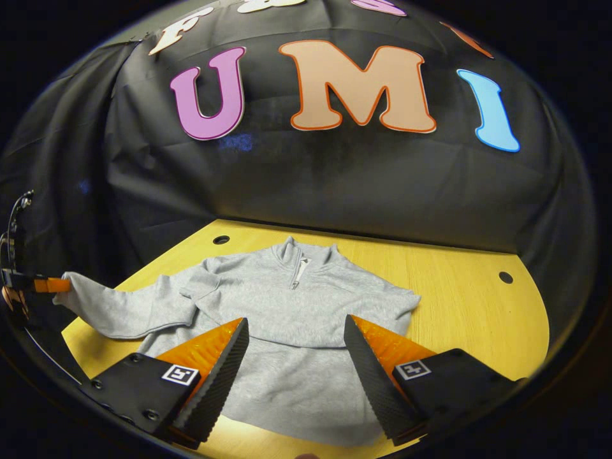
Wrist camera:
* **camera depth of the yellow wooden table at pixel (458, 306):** 293 millimeters
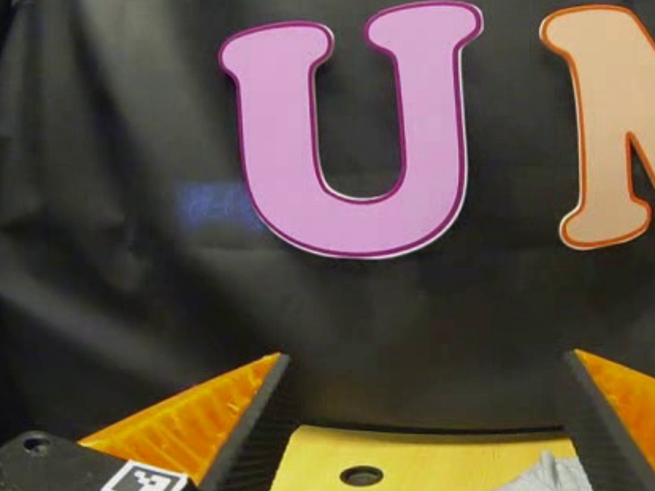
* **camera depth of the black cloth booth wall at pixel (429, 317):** 584 millimeters
